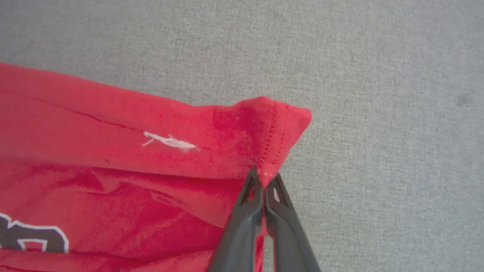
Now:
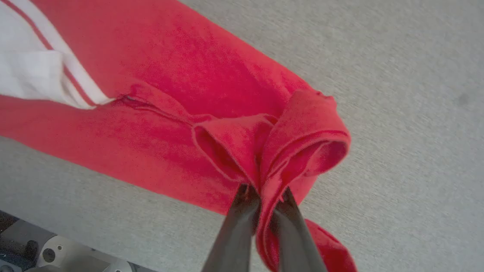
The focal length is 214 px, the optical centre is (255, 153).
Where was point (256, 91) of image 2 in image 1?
[184, 228]
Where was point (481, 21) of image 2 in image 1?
[432, 48]
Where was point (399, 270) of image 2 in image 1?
out of view
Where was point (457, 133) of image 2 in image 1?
[447, 189]
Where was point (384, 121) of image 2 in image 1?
[350, 208]
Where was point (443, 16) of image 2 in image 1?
[384, 62]
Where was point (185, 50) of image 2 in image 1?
[98, 205]
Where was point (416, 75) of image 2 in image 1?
[371, 141]
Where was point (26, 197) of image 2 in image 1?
out of view
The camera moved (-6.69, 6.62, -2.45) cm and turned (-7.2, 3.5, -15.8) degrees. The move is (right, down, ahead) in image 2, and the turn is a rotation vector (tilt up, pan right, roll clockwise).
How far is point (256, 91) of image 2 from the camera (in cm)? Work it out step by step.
Same point in image 1: (184, 228)
Lens distortion: small
Without the rotation = (184, 228) rotated by (7.2, -3.5, 15.8) degrees = (157, 177)
Parallax in x = 157 - 256 = -99 px
Pixels from centre = 157 - 255 = -98 px
Depth = (focal length · move right - pixels from centre · move ahead) / parallax = (214 · (-6.69) - (-98) · (-2.45)) / (-99) = (-1431.66 - 240.1) / (-99) = -1671.76 / (-99) = 16.9 cm
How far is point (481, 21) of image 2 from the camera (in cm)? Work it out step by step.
Same point in image 1: (432, 48)
Lens distortion: too large to triangulate
Depth ≈ 20.5 cm
